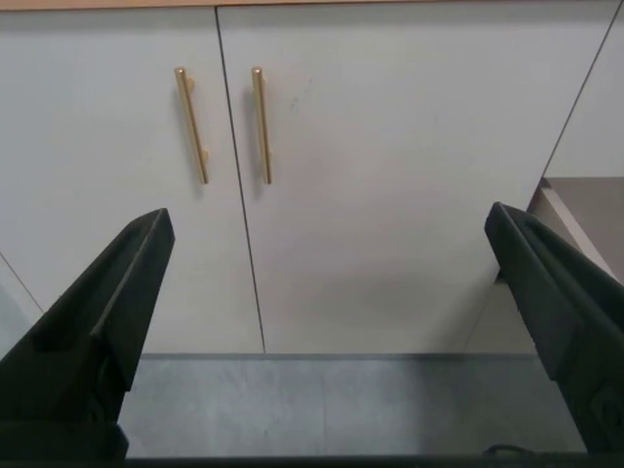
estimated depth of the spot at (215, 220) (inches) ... 23.4
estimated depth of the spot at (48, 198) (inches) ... 21.9
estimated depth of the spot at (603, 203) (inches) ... 26.1
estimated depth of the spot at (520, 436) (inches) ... 32.9
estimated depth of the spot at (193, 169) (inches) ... 21.0
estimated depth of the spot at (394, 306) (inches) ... 29.4
